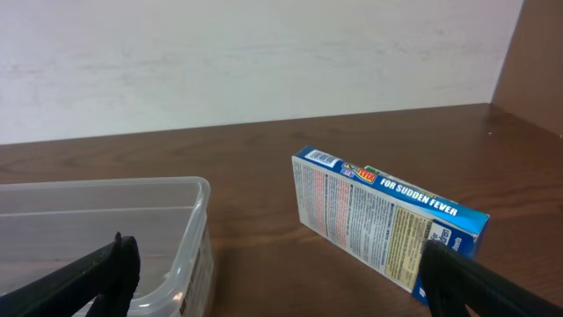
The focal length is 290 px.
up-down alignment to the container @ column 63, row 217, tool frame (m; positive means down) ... 0.098
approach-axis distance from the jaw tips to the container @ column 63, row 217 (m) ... 0.156
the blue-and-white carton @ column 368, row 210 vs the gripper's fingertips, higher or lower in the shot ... higher
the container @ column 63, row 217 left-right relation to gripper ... left
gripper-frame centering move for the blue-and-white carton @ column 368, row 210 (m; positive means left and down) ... (-0.078, 0.076)
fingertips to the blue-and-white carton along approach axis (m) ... 0.138
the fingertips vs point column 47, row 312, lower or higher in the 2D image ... higher
